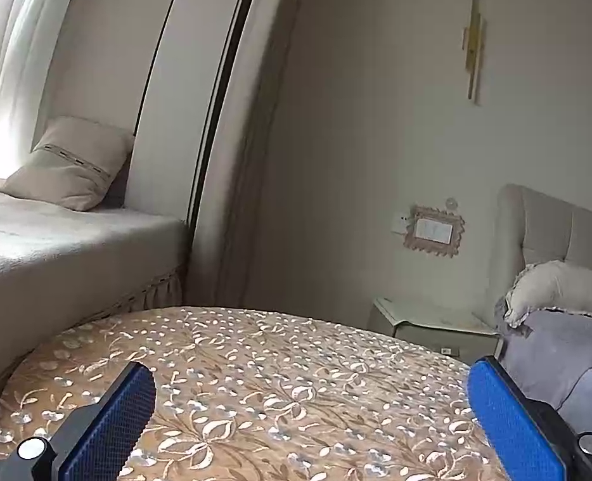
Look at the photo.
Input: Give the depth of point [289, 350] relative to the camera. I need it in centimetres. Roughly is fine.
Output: Its depth is about 63 centimetres.
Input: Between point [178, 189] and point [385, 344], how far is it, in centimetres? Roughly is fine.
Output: approx 82 centimetres
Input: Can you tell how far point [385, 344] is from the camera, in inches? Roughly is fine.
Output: Close to 30 inches.
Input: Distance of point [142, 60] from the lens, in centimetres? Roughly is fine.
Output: 121 centimetres, roughly.
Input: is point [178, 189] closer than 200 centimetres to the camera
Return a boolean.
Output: true
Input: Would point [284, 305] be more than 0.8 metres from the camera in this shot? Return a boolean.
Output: true
